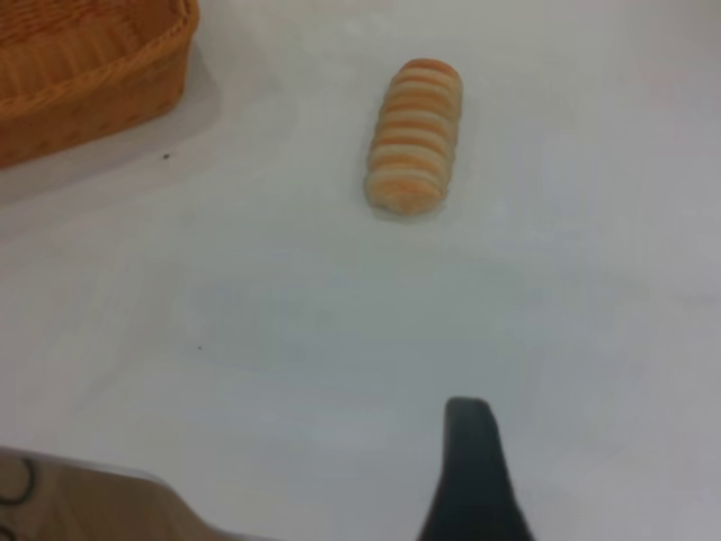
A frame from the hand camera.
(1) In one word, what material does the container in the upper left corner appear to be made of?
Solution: Wicker
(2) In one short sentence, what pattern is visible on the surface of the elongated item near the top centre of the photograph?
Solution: It has alternating golden-brown and paler bands running across its width.
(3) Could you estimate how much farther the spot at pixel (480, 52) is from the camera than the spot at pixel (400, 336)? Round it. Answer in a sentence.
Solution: Along the optical axis, the spot at pixel (480, 52) is offset behind the spot at pixel (400, 336) by 14 cm.
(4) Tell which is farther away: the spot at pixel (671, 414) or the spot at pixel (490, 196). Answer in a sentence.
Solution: From the camera's viewpoint, the farther of the spot at pixel (671, 414) and the spot at pixel (490, 196) is the spot at pixel (490, 196).
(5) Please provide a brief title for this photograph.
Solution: Bread Roll on a Pale Tabletop
